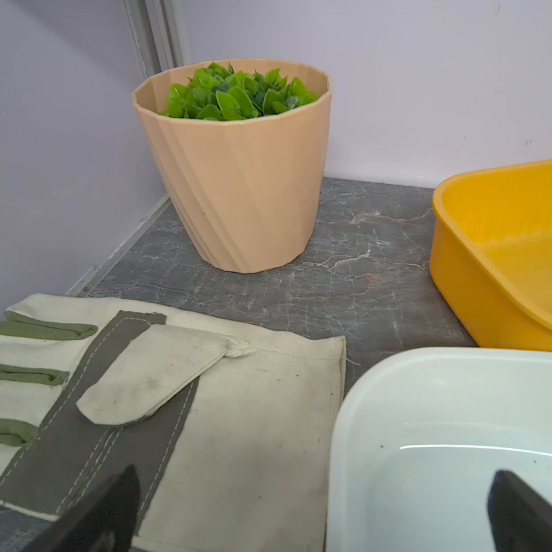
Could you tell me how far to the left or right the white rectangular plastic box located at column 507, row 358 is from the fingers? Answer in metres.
The TCP must translate sideways to align with the white rectangular plastic box located at column 507, row 358, by 0.095 metres right.
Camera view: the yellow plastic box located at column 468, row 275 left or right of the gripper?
For alignment with the yellow plastic box located at column 468, row 275, the direction of travel is right.
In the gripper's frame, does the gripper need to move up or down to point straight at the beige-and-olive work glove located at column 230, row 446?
To aim directly at the beige-and-olive work glove located at column 230, row 446, the end effector must shift, in its own frame, down.
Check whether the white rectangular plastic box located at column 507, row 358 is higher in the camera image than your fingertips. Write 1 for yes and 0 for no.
1.
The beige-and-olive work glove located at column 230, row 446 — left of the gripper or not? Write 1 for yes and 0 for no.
1
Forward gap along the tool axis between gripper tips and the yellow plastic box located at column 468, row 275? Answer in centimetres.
For the fingertips to be even with the yellow plastic box located at column 468, row 275, the arm must advance 14.6 centimetres.
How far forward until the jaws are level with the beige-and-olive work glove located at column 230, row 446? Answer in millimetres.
Along where the gripper points, the separation between its tips and the beige-and-olive work glove located at column 230, row 446 is 77 millimetres.
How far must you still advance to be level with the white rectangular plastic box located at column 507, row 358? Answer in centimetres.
The along-axis distance from the fingertips to the white rectangular plastic box located at column 507, row 358 works out to 7.2 centimetres.
